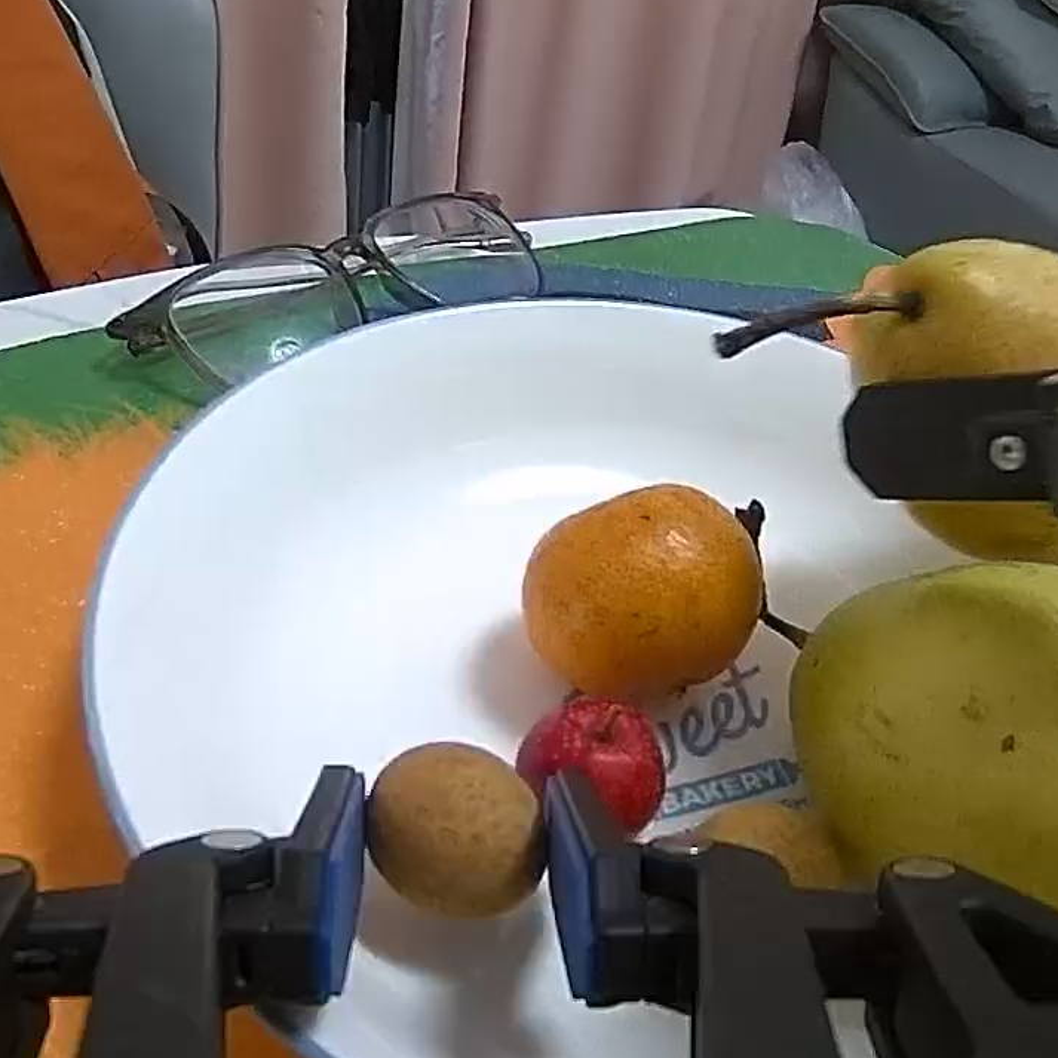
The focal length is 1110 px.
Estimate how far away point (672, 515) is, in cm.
18.4
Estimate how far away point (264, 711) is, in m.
0.178
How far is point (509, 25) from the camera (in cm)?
146.5
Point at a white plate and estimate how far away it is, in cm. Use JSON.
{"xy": [310, 583], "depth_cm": 20.6}
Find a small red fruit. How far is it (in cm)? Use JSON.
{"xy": [607, 738], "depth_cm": 17.2}
